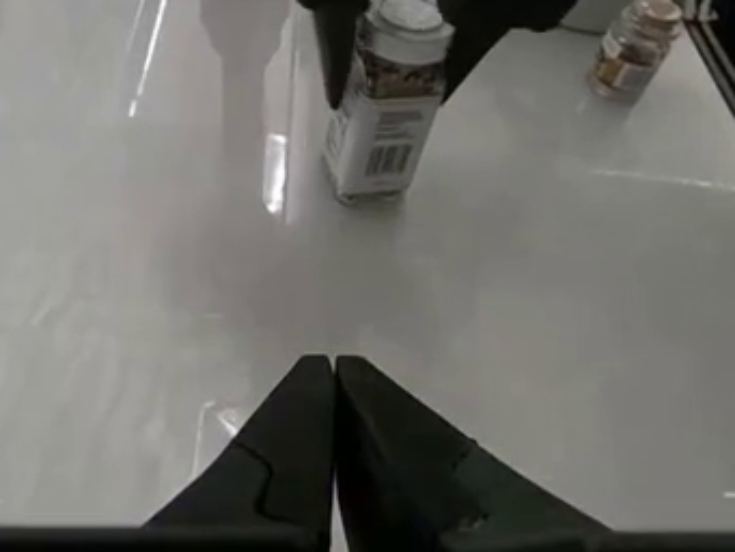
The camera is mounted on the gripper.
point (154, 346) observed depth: 31.0 centimetres
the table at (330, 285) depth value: 35.3 centimetres
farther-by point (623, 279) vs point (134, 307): 7.9 centimetres
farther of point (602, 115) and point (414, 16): point (602, 115)
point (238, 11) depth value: 48.2 centimetres
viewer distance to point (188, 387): 30.2 centimetres
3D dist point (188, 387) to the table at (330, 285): 9.0 centimetres
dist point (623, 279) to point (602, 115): 14.3 centimetres
